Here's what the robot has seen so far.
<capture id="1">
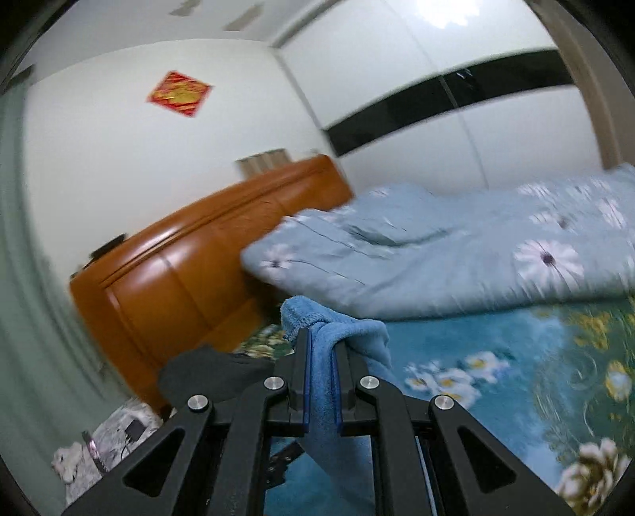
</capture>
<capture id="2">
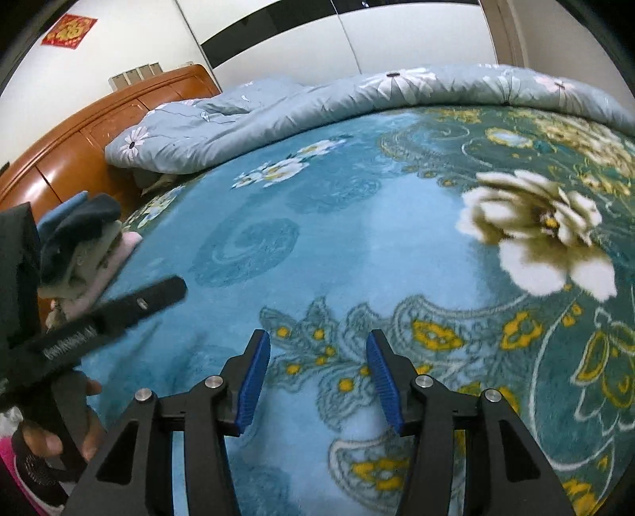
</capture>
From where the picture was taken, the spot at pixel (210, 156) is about 60.9 centimeters away.
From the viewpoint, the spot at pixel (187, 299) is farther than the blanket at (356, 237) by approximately 2.9 centimeters.
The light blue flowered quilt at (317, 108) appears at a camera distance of 48.2 centimeters.
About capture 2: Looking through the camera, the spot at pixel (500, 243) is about 13.1 centimeters away.
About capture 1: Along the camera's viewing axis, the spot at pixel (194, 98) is 109.7 centimeters out.
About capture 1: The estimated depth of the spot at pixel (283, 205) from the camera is 127.5 centimeters.
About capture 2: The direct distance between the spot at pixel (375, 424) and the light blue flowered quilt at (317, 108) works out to 60.3 centimeters.
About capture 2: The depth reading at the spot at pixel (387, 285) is 14.8 centimeters.
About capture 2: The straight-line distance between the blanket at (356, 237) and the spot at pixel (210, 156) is 62.6 centimeters.
